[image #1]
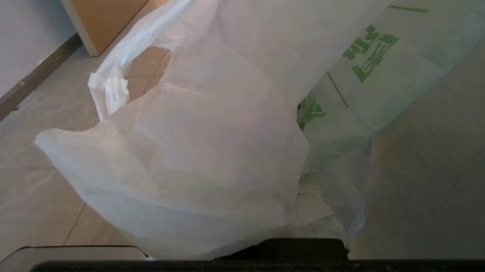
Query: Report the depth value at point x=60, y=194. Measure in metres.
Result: The depth is 0.84m.
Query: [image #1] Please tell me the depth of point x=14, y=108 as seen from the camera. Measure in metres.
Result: About 1.17m.
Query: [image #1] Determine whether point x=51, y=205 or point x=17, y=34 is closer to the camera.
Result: It's point x=51, y=205.
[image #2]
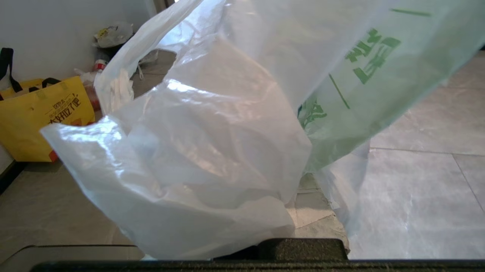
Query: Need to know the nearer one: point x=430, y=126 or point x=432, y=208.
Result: Point x=432, y=208 sits closer.
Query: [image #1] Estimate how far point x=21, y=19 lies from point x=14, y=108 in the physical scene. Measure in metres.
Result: ~0.45m
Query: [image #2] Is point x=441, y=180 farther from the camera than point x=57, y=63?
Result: No
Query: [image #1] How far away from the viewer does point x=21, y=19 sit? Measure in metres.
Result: I'd estimate 1.22m.
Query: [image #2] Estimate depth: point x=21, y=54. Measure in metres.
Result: About 0.91m.
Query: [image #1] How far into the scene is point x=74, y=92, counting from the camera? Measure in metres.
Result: I'd say 1.25m.
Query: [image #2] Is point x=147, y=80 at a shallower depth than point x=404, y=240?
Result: No
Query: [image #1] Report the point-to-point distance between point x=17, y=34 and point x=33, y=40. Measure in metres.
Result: I'd say 0.08m.
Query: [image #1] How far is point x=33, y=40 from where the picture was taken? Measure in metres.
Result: Looks like 1.28m.
